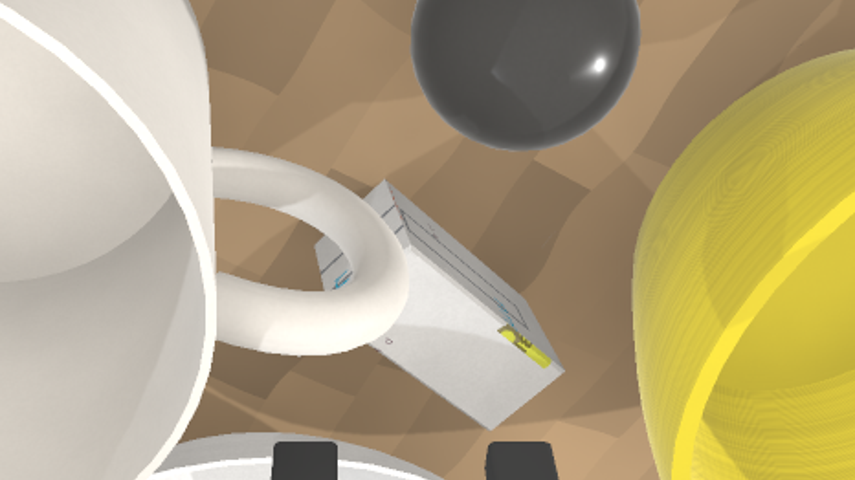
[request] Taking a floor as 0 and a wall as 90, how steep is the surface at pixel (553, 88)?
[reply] 8°
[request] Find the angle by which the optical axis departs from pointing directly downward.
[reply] 35°
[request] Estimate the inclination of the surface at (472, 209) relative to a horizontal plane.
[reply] 0°
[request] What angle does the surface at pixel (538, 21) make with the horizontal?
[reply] 30°
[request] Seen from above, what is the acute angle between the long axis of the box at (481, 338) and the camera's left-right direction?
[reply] 48°
